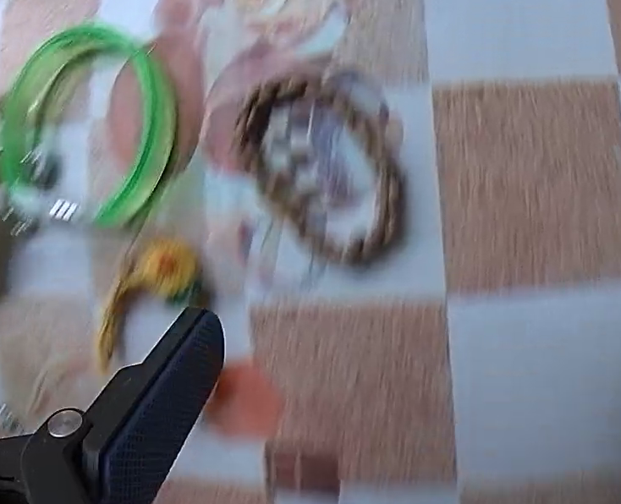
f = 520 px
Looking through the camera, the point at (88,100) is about 184 mm away.
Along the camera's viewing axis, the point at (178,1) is 173 mm out.
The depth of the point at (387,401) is 161 mm.
